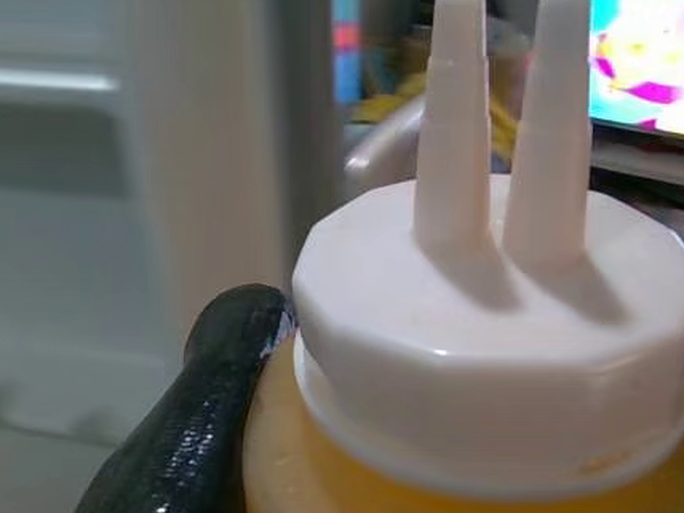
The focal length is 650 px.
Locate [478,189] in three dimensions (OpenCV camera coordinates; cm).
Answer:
(1.3, -0.6, 6.3)

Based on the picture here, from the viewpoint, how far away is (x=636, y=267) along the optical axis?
6.3cm

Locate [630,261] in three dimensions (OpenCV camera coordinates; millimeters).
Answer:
(29, 0, 63)

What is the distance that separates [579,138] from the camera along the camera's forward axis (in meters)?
0.061

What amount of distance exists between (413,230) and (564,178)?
1.6 cm

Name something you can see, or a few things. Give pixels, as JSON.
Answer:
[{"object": "yellow sauce bottle", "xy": [483, 475]}]

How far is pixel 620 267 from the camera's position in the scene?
2.45 inches

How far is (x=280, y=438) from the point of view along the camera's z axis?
6.2cm

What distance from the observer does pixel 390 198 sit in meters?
0.075

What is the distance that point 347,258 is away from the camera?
2.50 inches

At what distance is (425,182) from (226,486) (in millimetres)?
34

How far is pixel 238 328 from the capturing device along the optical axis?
0.078m

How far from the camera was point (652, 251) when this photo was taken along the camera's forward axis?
65 millimetres
